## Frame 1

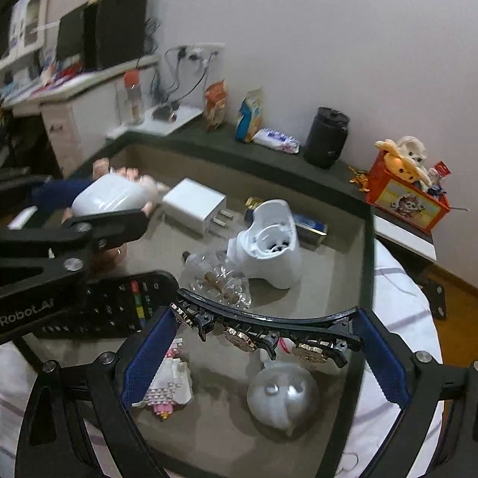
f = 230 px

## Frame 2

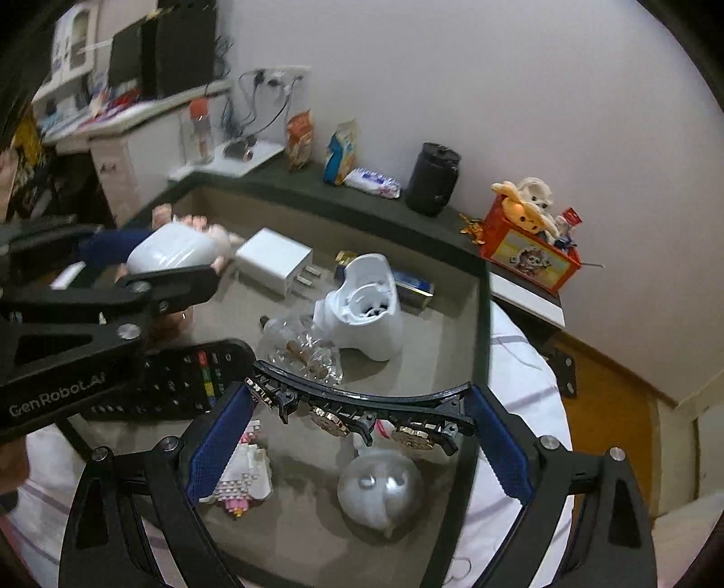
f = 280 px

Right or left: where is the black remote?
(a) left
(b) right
(a)
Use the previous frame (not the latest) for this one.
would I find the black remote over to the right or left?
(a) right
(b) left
(b)
